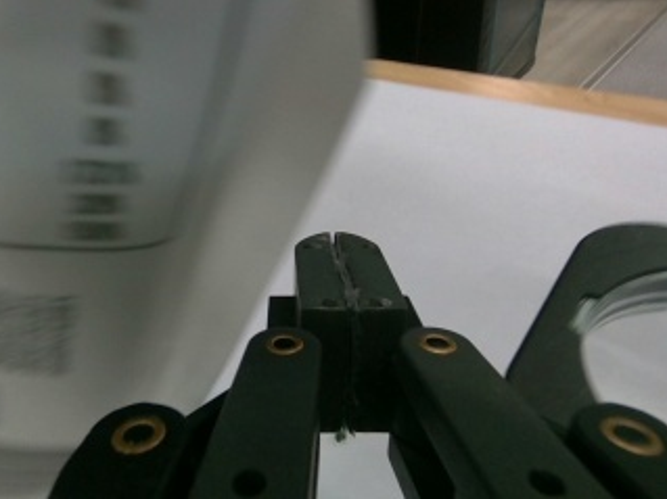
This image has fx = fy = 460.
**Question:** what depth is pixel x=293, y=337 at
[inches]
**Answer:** 2.8 in

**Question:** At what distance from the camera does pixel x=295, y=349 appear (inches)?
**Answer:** 2.7 in

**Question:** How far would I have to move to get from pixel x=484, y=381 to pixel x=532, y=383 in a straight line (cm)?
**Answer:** 2.7 cm

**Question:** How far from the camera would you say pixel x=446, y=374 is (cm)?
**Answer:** 6.4 cm

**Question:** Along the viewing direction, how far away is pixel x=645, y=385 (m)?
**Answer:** 0.170 m

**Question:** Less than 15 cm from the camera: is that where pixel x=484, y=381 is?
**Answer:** Yes

